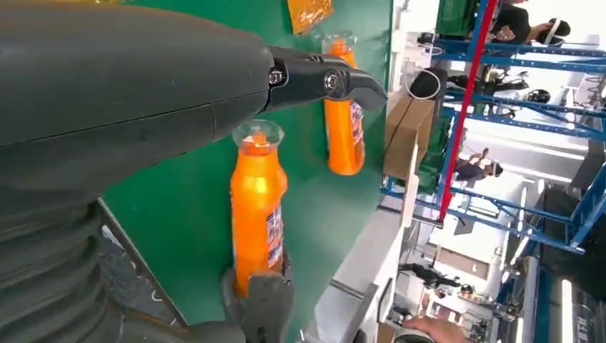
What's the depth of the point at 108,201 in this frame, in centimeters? Looks like 30.0cm.
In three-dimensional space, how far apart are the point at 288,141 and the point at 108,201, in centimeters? I get 30.3cm.
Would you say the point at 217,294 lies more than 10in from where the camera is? Yes.
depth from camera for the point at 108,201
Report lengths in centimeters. It's roughly 30.1cm from the lens.
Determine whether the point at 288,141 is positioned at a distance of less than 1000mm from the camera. Yes.
